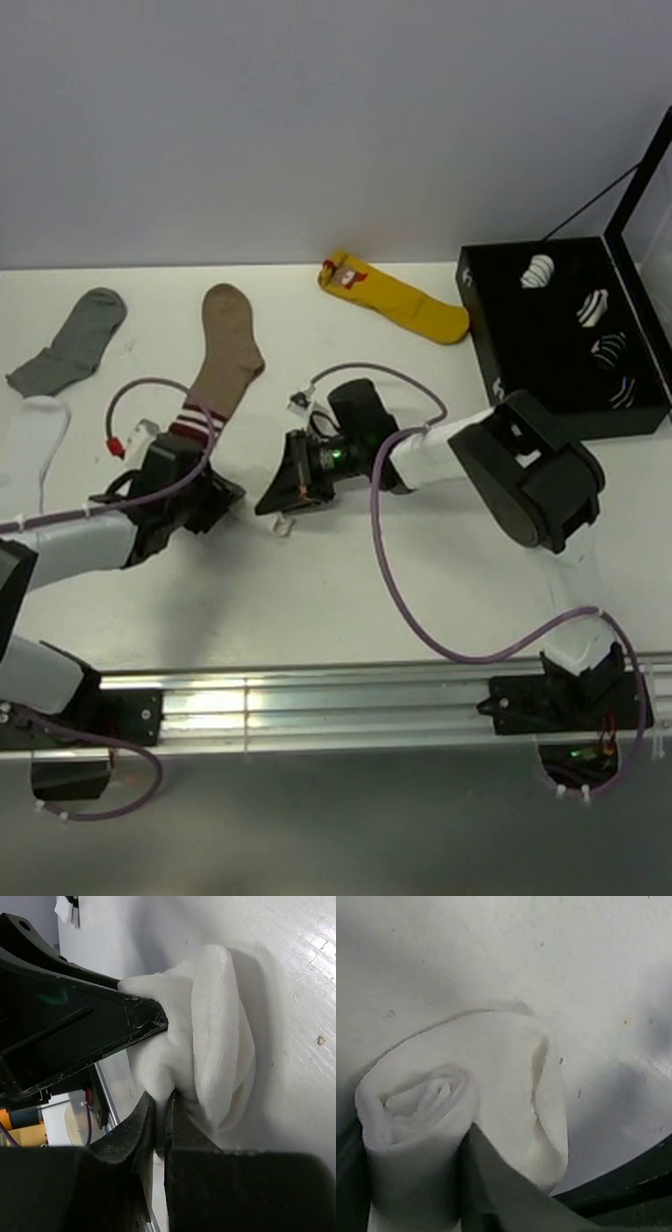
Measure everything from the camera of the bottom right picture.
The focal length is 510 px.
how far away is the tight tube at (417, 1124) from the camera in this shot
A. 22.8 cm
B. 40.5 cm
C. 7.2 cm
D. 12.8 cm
D
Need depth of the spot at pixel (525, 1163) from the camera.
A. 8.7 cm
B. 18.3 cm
B
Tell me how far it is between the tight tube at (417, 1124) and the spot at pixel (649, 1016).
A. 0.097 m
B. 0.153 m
B
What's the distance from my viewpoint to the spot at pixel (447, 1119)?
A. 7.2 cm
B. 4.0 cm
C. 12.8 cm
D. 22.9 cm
C
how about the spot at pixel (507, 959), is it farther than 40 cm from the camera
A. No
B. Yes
A
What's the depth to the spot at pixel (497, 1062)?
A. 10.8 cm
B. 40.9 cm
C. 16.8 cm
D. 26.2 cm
C
